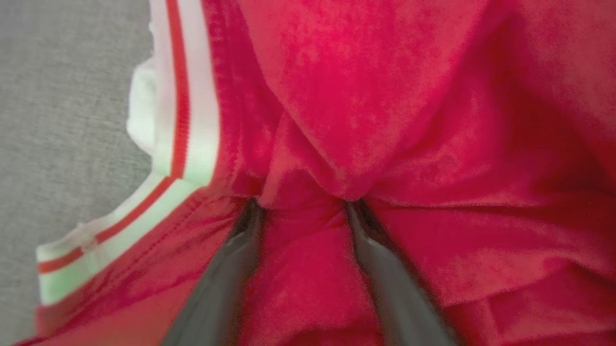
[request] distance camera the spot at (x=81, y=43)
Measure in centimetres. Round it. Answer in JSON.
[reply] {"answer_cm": 9}
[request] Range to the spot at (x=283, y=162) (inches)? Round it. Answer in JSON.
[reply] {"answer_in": 3}
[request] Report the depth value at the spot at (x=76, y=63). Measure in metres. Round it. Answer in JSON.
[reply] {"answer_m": 0.09}
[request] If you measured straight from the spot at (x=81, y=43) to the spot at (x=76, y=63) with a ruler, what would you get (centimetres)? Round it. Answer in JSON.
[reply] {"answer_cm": 1}
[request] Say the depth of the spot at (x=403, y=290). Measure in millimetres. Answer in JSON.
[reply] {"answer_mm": 64}
